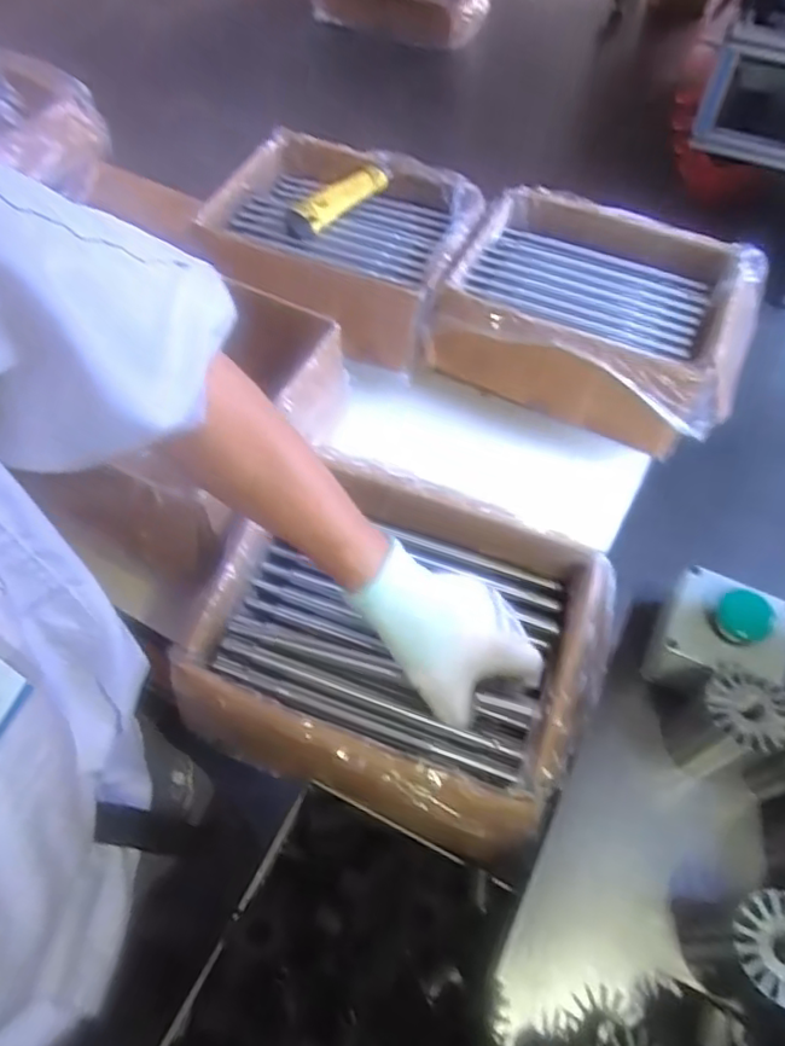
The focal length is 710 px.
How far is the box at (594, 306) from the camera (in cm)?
78.0
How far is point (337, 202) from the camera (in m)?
0.800
